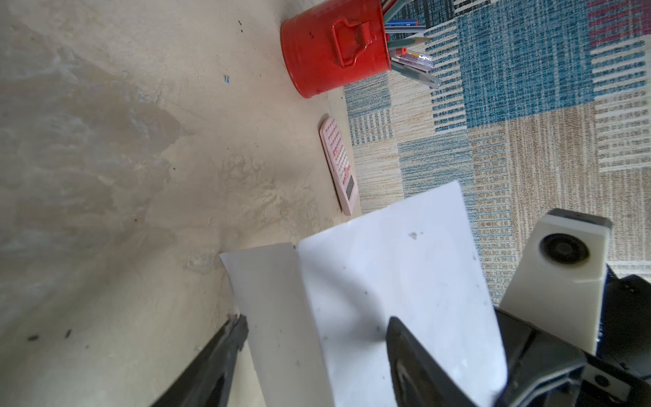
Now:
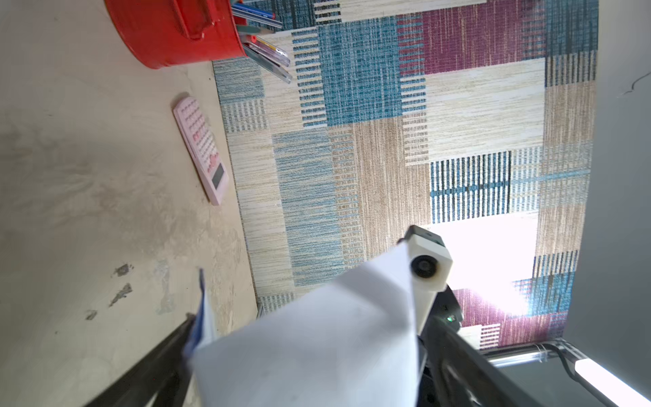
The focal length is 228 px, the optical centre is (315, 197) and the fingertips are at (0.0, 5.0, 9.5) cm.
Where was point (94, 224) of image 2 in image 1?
[277, 229]
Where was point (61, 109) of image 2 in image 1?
[262, 140]
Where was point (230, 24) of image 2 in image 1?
[381, 44]
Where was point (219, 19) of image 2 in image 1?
[372, 40]
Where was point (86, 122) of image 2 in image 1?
[273, 149]
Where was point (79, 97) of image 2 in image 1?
[269, 130]
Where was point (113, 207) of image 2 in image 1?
[286, 215]
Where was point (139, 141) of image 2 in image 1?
[300, 160]
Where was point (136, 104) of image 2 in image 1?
[298, 130]
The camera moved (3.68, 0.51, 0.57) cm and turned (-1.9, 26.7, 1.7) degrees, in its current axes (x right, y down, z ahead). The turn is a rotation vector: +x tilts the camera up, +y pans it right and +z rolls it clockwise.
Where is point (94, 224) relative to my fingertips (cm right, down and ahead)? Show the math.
In image 1: (277, 229)
Lens distortion: small
Without the rotation = (277, 229) rotated by (1.9, -26.7, -1.7) degrees = (150, 231)
Parallax in x = 150 - 94 = 56 px
Pixels from centre = 150 - 315 = -165 px
Depth = (focal length × move right - pixels from centre × move ahead) / parallax = (228 × 3.68 - (-165) × 0.57) / 56 = (839.04 - (-94.05)) / 56 = 933.09 / 56 = 16.7 cm
Right of the camera = (x - centre x) × depth / focal length = (94 - 315) × 16.7 / 228 = -16.2 cm
Down from the camera = (y - centre y) × depth / focal length = (224 - 197) × 16.7 / 228 = 2.0 cm
From the fingertips = (right, down, depth) - fingertips = (-16.2, 2.0, 16.7) - (0.0, 5.0, 9.5) = (-16.2, -3.0, 7.2) cm
If I closed now, would that point be between the fingertips? no
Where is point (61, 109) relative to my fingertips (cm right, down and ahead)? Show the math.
In image 1: (262, 140)
Lens distortion: small
Without the rotation = (262, 140) rotated by (1.9, -26.7, -1.7) degrees = (121, 119)
Parallax in x = 121 - 61 = 60 px
Pixels from centre = 121 - 315 = -194 px
Depth = (focal length × move right - pixels from centre × move ahead) / parallax = (228 × 3.68 - (-194) × 0.57) / 60 = (839.04 - (-110.58)) / 60 = 949.62 / 60 = 15.8 cm
Right of the camera ≈ -17.6 cm
Down from the camera ≈ -5.7 cm
From the fingertips = (right, down, depth) - fingertips = (-17.6, -5.7, 15.8) - (0.0, 5.0, 9.5) = (-17.6, -10.7, 6.3) cm
If I closed now, would that point be between the fingertips? no
